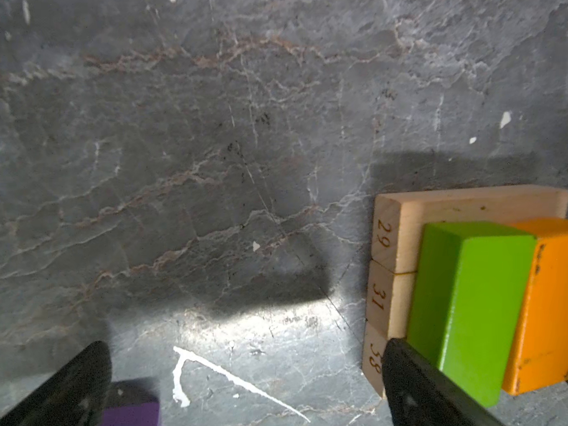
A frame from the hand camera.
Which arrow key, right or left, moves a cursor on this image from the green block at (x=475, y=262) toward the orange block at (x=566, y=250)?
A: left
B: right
B
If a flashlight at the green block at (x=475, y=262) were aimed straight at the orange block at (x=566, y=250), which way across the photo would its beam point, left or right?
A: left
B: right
B
